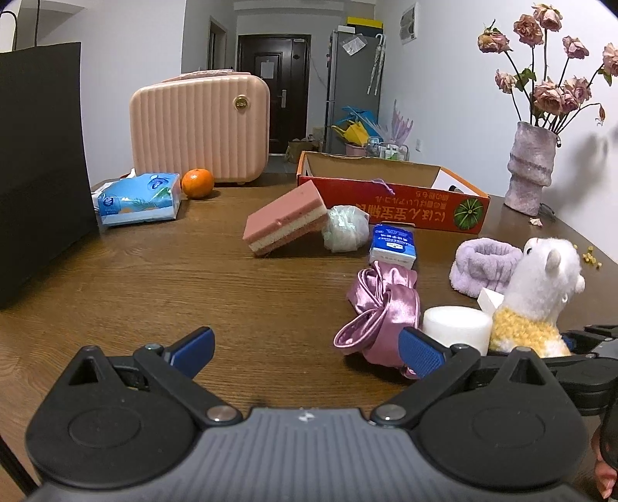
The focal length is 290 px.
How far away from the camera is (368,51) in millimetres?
2433

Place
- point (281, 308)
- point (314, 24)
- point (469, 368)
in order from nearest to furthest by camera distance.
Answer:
point (469, 368), point (281, 308), point (314, 24)

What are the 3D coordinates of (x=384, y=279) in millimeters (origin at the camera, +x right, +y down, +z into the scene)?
(65, 18, 240)

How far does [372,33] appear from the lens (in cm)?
237.1

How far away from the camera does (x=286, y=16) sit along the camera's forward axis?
3417 millimetres

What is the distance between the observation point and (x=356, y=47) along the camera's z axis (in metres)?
2.41

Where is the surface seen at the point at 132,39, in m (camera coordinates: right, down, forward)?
(-1.729, -2.166, 1.821)

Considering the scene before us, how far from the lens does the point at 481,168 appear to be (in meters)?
1.13

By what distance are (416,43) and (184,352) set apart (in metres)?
2.41

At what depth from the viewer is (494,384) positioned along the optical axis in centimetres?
6.5

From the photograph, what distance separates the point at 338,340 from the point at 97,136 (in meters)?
3.39

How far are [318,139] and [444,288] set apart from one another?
445.9 centimetres

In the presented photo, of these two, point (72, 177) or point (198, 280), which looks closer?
point (198, 280)

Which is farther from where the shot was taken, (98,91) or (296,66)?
(296,66)

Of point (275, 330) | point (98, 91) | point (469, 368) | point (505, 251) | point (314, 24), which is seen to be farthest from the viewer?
point (314, 24)

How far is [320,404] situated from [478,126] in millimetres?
1428

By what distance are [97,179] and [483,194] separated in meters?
3.50

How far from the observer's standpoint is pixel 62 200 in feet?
1.03

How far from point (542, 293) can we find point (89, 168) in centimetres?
365.7

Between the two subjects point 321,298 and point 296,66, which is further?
point 296,66

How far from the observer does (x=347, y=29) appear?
231.3cm

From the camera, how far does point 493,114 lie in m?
0.97

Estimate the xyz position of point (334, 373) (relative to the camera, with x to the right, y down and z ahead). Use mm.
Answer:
(20, 87, 206)
